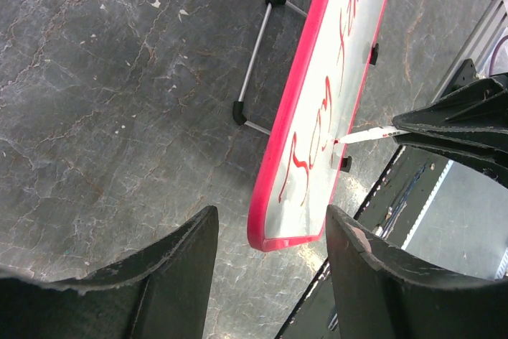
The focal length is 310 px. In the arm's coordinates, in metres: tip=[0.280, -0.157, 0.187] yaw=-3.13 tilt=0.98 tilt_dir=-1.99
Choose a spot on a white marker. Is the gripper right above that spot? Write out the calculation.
White marker: pixel (376, 133)
Spot straight below the gripper: (270, 212)
Offset right in the image ≈ 0.140 m
Offset up in the image ≈ 0.048 m
Image right, in the arm's axes = (cos(yaw), sin(yaw)) = (cos(-3.13), sin(-3.13)) = (-1.000, -0.012)
Image up, in the arm's axes = (-sin(yaw), cos(yaw)) = (0.012, -1.000)
Move = offset right × image right + offset up × image up = 0.140 × (-1.000, -0.012) + 0.048 × (0.012, -1.000) = (-0.139, -0.050) m
New position = tip + move = (0.280, -0.157) + (-0.139, -0.050) = (0.141, -0.207) m
Distance to move = √((-0.139)² + (-0.050)²) = 0.148 m
Lined up (within 0.02 m)? 0.148 ≥ 0.02, so no
